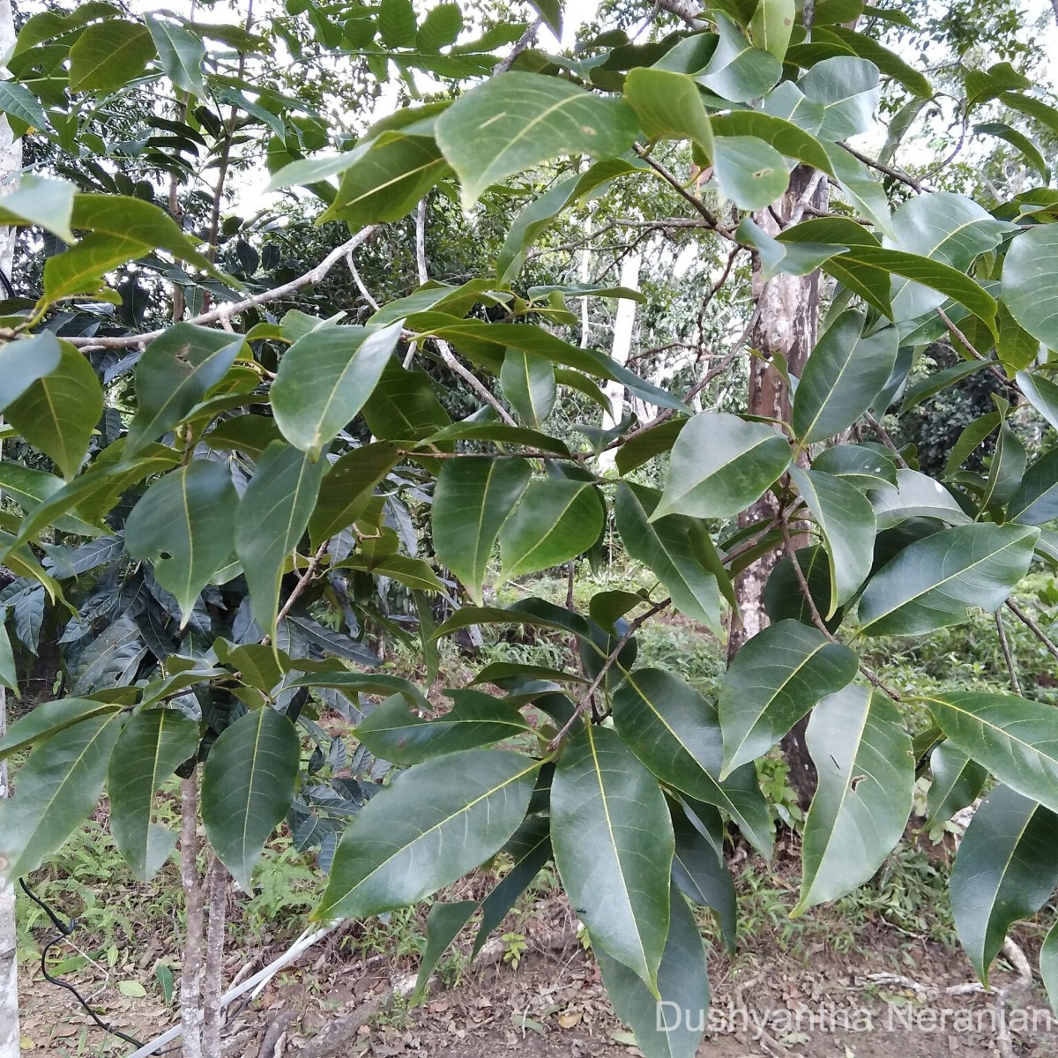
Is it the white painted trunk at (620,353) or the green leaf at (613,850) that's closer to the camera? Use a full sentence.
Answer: In the comparison between the white painted trunk at (620,353) and the green leaf at (613,850), the closer to the camera is the green leaf.
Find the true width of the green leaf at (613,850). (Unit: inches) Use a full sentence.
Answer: The physical width of the green leaf at (613,850) comes out to 2.5 in.
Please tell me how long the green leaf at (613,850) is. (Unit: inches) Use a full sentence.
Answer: Physically, the green leaf at (613,850) is about 5.8 in in length.
